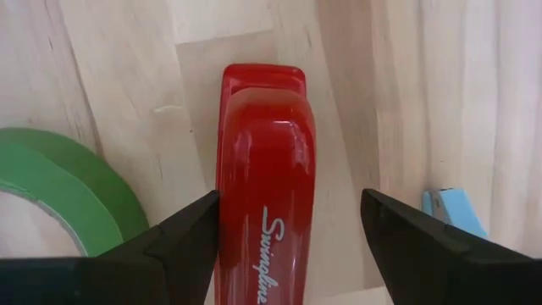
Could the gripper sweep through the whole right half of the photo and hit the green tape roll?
no
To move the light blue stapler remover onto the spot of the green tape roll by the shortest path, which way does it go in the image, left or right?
left
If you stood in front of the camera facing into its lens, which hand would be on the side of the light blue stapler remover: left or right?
left
